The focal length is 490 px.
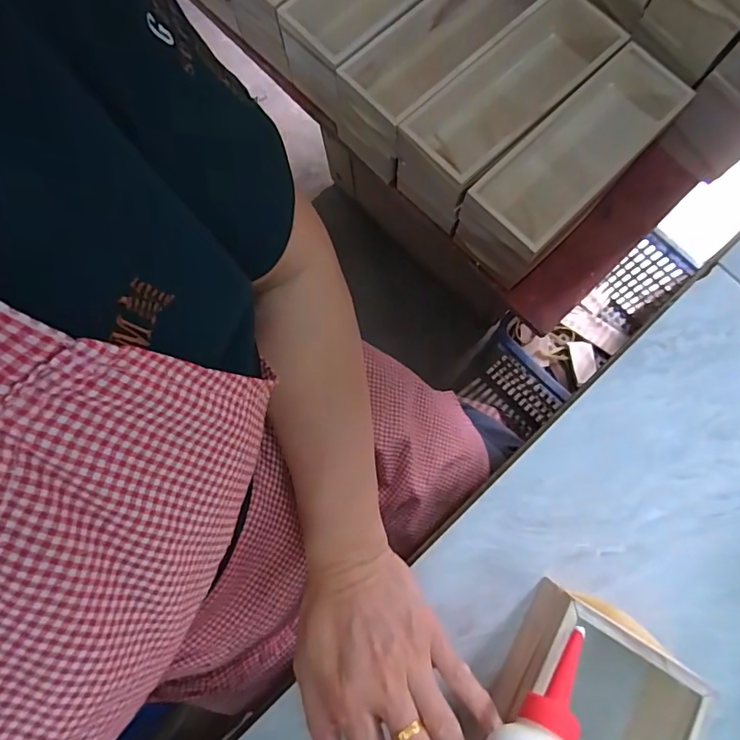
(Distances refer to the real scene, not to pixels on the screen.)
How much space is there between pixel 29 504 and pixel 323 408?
0.594 ft

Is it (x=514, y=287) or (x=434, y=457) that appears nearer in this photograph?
(x=434, y=457)

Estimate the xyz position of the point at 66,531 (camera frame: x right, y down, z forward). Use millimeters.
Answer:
(-96, 51, 162)

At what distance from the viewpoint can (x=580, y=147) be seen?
58.9 cm

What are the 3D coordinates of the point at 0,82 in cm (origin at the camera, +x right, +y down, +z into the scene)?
(-13.3, -10.4, 18.3)

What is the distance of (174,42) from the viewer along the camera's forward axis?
17.3cm

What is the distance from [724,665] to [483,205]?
452mm

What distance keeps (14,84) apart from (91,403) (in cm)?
12.5

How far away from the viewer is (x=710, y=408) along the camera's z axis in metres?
0.370

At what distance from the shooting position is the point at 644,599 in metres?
0.350

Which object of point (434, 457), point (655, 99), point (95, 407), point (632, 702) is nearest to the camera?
point (95, 407)

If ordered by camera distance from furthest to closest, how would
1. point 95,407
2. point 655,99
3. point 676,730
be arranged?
point 655,99, point 676,730, point 95,407

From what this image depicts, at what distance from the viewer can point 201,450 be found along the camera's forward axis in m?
0.195

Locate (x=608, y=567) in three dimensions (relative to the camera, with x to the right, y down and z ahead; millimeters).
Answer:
(176, 145, 352)

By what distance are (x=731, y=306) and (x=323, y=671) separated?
1.337ft

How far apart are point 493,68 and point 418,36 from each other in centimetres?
10.2

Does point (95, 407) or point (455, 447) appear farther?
point (455, 447)

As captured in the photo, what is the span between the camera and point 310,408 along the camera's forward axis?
0.317 m

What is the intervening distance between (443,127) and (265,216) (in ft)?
1.461

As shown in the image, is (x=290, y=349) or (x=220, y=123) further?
(x=290, y=349)

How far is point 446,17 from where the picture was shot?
62.1 cm

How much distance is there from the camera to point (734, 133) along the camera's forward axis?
573mm

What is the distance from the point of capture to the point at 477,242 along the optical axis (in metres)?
0.593
